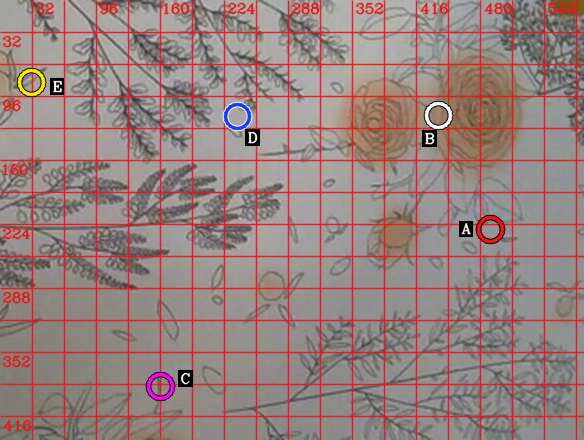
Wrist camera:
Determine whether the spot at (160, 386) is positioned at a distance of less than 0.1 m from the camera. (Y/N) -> N
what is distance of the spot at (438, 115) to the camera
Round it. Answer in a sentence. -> The range from the camera to the spot at (438, 115) is 0.25 m.
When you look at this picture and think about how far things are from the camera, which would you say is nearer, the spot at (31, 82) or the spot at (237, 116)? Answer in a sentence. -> Between the spot at (31, 82) and the spot at (237, 116), the lens is nearest to the spot at (31, 82).
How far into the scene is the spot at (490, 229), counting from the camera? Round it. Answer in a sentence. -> The camera sees the spot at (490, 229) at a depth of 0.26 m.
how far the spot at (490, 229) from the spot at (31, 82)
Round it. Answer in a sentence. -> Measured point to point, the spot at (490, 229) and the spot at (31, 82) are 0.17 m apart.
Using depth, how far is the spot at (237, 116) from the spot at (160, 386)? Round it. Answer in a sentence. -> The spot at (237, 116) and the spot at (160, 386) sit about 0.08 m from each other.
